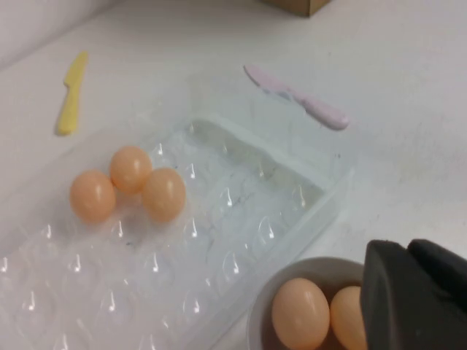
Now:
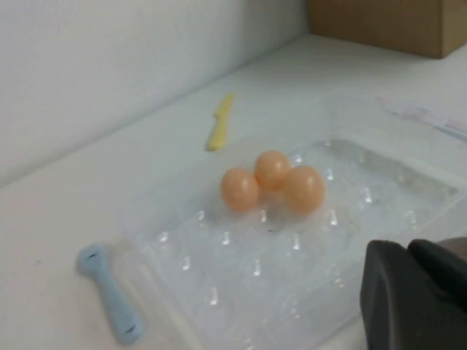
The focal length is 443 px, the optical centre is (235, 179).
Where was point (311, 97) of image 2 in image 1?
[174, 62]
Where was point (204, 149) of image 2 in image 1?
[53, 131]
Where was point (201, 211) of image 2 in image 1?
[49, 226]
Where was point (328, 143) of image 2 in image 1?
[192, 127]
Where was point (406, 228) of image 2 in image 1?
[266, 235]
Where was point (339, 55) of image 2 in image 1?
[203, 5]
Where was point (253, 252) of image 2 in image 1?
[109, 276]
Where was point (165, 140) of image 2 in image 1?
[4, 120]
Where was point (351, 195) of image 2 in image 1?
[213, 194]
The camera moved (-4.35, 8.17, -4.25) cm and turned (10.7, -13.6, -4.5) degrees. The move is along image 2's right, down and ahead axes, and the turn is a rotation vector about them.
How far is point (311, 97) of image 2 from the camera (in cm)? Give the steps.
Match in image 1: (174, 62)
Lens distortion: small
With the camera's turn undone = (174, 62) rotated by (-10.7, 13.6, 4.5) degrees = (286, 148)
Shift in y = 148 - 97 = 51 px
Pixels from centre = 148 - 179 = -31 px
Depth = (focal length * move down - pixels from centre * move ahead) / shift = (443 * 8.17 - (-31) * (-4.25)) / 51 = (3619.31 - 131.75) / 51 = 3487.56 / 51 = 68.4 cm
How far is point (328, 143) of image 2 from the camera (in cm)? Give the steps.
Match in image 1: (192, 127)
Lens distortion: small
With the camera's turn undone = (192, 127) rotated by (-10.7, 13.6, 4.5) degrees = (299, 211)
Shift in y = 211 - 143 = 68 px
Pixels from centre = 211 - 179 = 32 px
Depth = (focal length * move down - pixels from centre * move ahead) / shift = (443 * 8.17 - 32 * (-4.25)) / 68 = (3619.31 - (-136)) / 68 = 3755.31 / 68 = 55.2 cm
